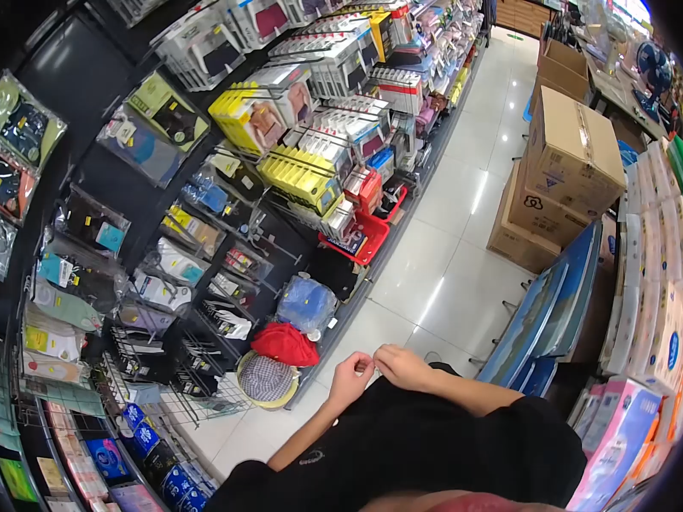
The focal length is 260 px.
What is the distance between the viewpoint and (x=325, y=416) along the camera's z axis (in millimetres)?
434

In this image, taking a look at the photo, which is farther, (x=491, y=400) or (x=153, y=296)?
(x=153, y=296)

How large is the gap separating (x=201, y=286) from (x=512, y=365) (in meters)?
1.201

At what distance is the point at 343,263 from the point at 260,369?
28.65 inches

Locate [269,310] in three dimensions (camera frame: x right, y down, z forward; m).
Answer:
(-0.397, 0.303, 1.398)

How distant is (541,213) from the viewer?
91.0cm

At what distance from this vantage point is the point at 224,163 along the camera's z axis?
28.80 inches

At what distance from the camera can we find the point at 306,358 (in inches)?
51.62

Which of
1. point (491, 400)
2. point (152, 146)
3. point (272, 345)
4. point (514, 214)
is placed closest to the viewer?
point (491, 400)

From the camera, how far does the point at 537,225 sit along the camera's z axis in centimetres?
102.4

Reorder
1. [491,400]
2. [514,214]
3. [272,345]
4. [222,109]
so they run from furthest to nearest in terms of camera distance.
[272,345] > [514,214] > [222,109] > [491,400]

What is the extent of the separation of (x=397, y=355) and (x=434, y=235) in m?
2.168

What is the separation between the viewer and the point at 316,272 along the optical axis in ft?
4.783

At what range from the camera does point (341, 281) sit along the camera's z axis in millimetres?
1412

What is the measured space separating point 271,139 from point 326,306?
0.857 meters

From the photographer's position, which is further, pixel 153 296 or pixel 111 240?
pixel 153 296

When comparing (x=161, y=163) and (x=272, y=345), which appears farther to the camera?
(x=272, y=345)

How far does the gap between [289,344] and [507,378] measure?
1019 millimetres

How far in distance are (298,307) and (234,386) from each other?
58.9cm

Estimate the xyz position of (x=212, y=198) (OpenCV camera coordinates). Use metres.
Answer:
(-0.369, -0.165, 0.681)

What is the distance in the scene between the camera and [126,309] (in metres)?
0.618

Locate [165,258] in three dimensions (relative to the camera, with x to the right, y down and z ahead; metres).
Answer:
(-0.514, 0.011, 0.648)

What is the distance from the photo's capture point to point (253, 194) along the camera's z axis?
88.9cm
